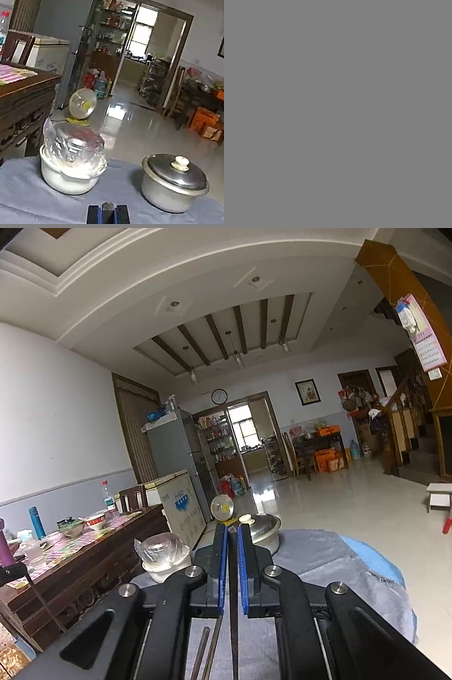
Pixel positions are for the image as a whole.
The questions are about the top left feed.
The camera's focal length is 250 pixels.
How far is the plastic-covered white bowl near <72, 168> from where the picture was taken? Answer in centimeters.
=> About 58.8 centimeters
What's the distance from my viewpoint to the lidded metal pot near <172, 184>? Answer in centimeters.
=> About 65.0 centimeters
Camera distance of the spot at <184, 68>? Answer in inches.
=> About 183.1 inches
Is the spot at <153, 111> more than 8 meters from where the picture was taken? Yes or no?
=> No
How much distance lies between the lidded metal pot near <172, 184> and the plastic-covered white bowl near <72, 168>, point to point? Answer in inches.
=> About 10.9 inches
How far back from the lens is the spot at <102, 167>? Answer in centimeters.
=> About 64.4 centimeters
